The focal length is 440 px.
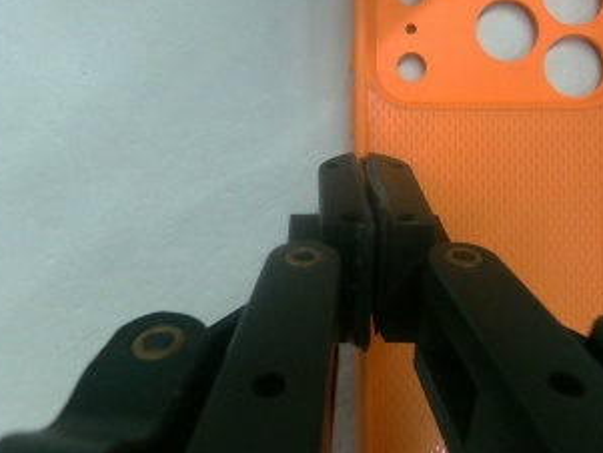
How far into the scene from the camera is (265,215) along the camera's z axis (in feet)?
0.369

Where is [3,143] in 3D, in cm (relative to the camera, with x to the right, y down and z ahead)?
(-7.7, -2.1, 11.7)

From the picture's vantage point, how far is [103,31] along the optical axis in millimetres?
118

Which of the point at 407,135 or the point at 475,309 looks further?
the point at 407,135

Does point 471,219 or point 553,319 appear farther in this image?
point 471,219

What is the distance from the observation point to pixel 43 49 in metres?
0.118

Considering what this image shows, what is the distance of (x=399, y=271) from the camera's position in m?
0.077

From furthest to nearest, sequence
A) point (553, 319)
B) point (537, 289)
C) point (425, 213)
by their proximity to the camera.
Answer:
1. point (537, 289)
2. point (425, 213)
3. point (553, 319)

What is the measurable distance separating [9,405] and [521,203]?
0.136 meters

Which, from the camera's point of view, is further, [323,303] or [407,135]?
[407,135]

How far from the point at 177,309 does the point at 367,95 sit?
0.238 feet

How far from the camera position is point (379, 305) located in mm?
80

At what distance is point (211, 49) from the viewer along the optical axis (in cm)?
11.6

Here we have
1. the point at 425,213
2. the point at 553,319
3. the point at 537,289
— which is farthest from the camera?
the point at 537,289

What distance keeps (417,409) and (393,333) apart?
3.2 cm

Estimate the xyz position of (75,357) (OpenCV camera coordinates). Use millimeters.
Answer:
(-57, 33, 113)

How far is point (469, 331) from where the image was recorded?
0.058 m

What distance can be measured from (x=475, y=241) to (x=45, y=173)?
11.0cm

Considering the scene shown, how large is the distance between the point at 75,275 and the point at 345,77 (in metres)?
0.086

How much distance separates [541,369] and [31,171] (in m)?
0.123

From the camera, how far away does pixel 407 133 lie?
4.07 inches

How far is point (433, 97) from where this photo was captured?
0.105 m

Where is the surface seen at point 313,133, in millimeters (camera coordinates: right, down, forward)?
(3, -24, 113)
